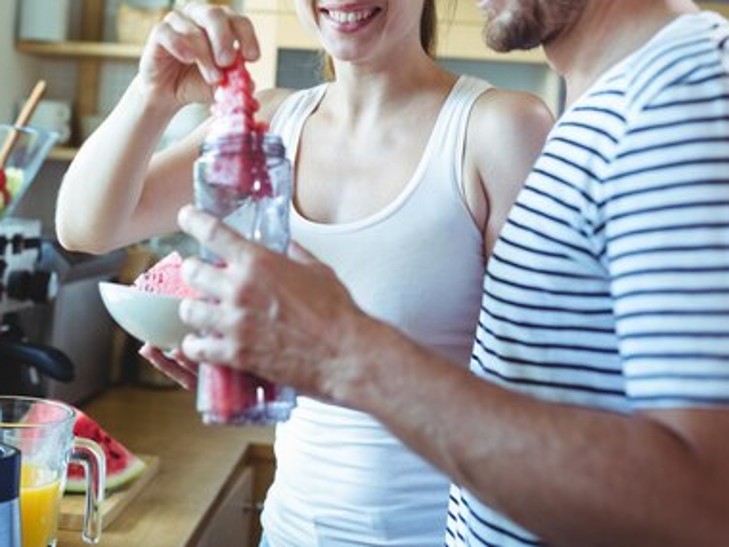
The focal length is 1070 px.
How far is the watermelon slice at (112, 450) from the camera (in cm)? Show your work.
Edges: (80, 410), (80, 493)
Actual size ≈ 12.9 cm
Size in the image = 493 - 410 = 83 px
Depth = focal length × actual size / size in the image = 1070 × 12.9 / 83 = 166.3 cm
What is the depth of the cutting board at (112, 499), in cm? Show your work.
Edges: (59, 521), (158, 470)
Actual size ≈ 16.2 cm
Size in the image = √((158 - 59)² + (521 - 470)²) = 111 px
Depth = focal length × actual size / size in the image = 1070 × 16.2 / 111 = 156.2 cm
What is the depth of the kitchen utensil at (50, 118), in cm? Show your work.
Edges: (61, 99), (61, 143)
Actual size ≈ 11.7 cm
Size in the image = 143 - 99 = 44 px
Depth = focal length × actual size / size in the image = 1070 × 11.7 / 44 = 284.5 cm
